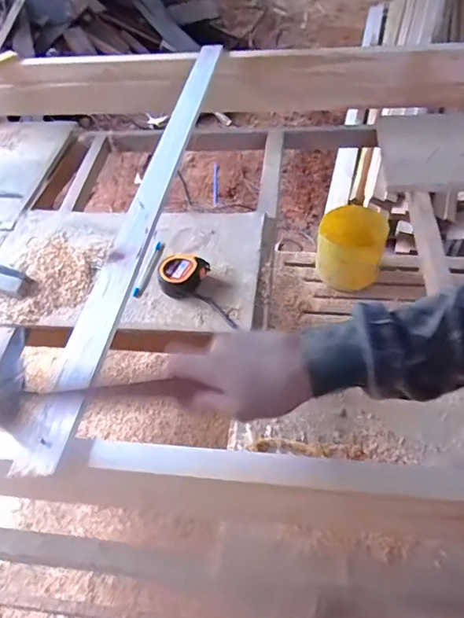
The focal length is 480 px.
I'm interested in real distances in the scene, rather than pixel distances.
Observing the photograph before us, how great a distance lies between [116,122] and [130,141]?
59 millimetres

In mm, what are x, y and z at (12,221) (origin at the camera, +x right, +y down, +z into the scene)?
(-464, -186, 1023)

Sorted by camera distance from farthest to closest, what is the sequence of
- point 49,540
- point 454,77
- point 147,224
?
point 454,77 → point 147,224 → point 49,540

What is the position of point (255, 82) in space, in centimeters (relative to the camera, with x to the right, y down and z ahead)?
(5.5, -54.0, 114.9)

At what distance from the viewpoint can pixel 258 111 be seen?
3.952ft

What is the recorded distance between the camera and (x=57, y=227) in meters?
0.992

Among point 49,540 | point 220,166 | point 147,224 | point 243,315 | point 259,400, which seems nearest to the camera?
point 259,400

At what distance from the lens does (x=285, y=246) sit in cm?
215.6

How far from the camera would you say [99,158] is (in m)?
1.154

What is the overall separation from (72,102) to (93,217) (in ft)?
1.560

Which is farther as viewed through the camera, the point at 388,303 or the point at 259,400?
the point at 388,303

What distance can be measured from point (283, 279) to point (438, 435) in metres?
0.704

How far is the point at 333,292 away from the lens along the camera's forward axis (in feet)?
4.135

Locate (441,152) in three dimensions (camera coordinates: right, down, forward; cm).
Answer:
(44.7, -33.3, 103.1)

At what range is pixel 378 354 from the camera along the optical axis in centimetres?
36.5

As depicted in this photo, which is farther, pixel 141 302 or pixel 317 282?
pixel 317 282

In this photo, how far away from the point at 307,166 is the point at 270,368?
2.191m

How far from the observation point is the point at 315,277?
1303 millimetres

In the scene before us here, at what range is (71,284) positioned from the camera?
2.875 ft

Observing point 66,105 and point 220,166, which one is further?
point 220,166

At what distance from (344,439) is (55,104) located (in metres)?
1.152

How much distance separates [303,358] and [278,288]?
89.0 cm

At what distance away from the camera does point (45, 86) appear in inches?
48.64
